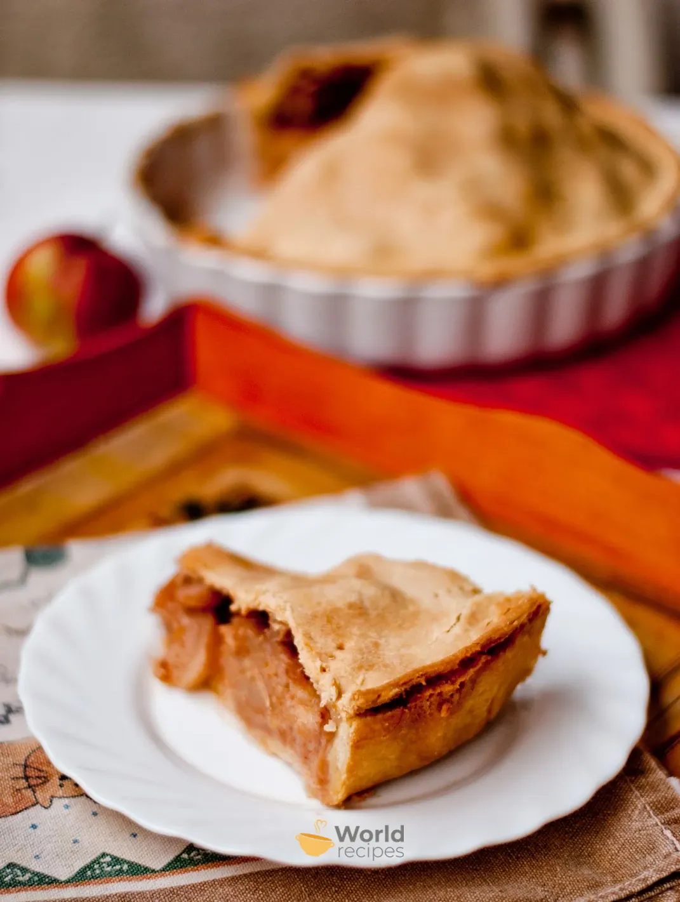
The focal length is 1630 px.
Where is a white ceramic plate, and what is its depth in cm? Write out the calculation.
Location: (258, 789)
Edges: (23, 694), (641, 713)
Size in pixels = √((641 - 23)² + (713 - 694)²) = 618 px
Physical size ≈ 19.3 cm
Depth = focal length · physical size / size in pixels = 1630 · 19.3 / 618 = 50.9 cm
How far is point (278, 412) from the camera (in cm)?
73.9
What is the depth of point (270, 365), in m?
0.732
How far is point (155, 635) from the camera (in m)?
0.552
